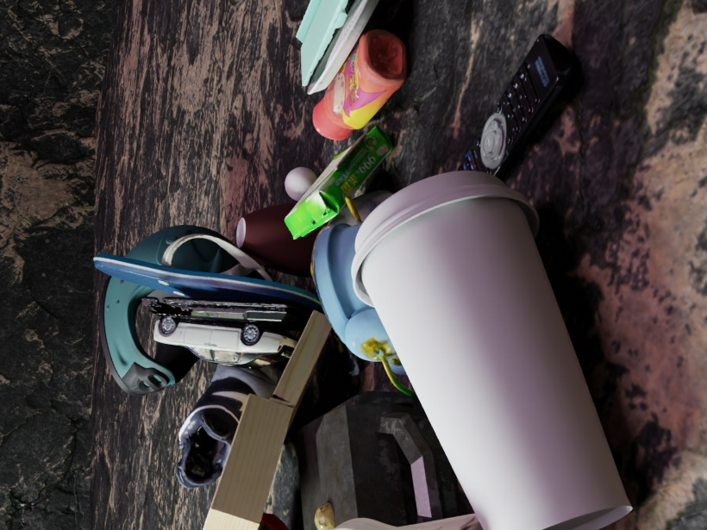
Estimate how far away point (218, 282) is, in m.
0.905
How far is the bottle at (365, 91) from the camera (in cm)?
79.4
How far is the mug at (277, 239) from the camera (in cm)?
93.5
